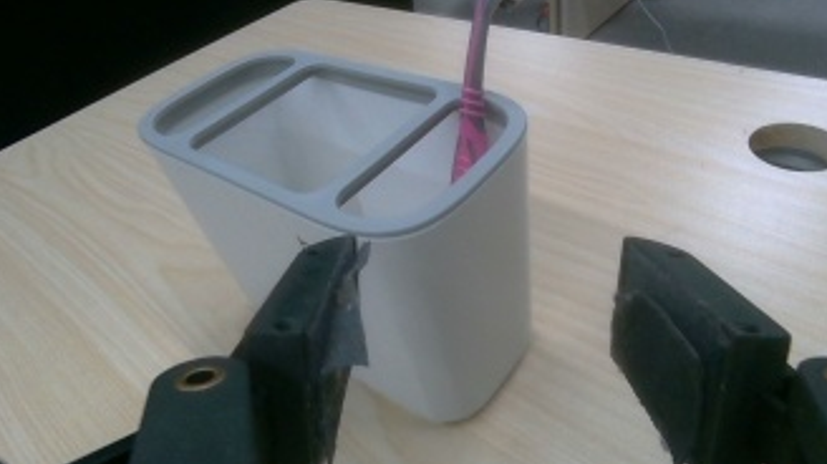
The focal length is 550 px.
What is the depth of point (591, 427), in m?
0.215
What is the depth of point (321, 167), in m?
0.265
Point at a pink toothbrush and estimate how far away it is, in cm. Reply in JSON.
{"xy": [477, 76], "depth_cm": 18.2}
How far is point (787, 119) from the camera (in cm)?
33.7
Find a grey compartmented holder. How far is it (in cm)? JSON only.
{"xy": [409, 228], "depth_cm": 14.4}
